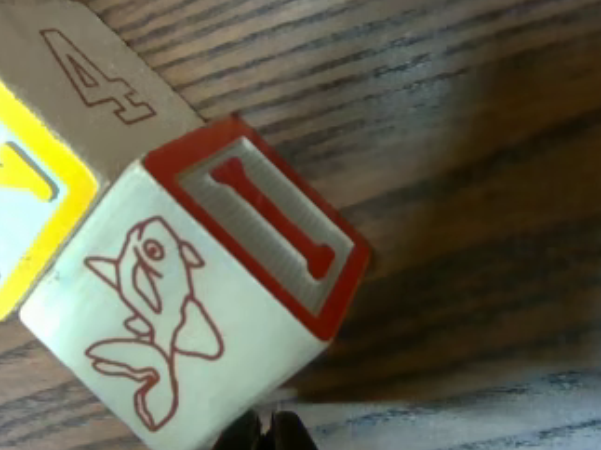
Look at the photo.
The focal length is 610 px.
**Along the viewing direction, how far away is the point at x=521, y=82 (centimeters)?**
8.1 centimeters

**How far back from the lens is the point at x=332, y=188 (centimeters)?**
9.2 centimeters

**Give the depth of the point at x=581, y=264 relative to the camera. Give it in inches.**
3.4 inches

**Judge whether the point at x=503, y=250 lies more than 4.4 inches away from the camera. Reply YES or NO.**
NO

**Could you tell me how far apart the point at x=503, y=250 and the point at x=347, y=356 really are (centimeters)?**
3.1 centimeters

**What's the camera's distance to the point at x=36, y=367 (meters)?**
0.123 meters

